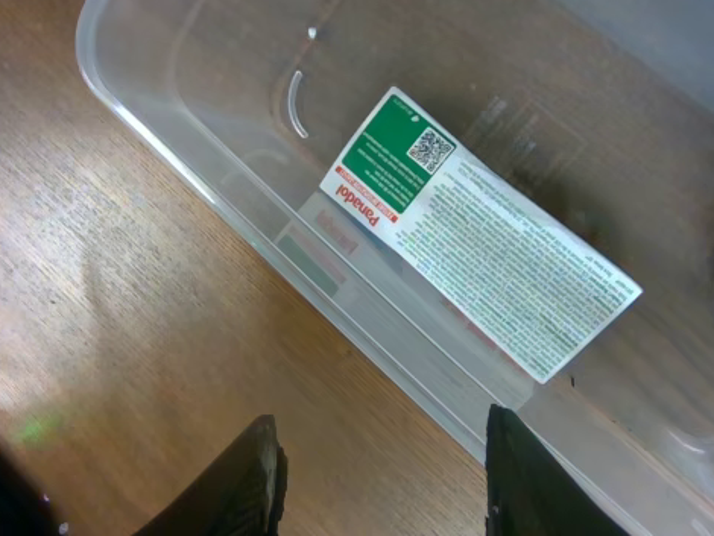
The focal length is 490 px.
Across and up/down, how far is the container at <573, 81> from where the TCP is pointing?
To center the container at <573, 81> on the tool axis, the gripper moves 8.7 centimeters to the right and 5.5 centimeters up.

From where this photo was taken, how far away is the container at <573, 81>?
Measured from the camera, the container at <573, 81> is 20.2 centimeters away.

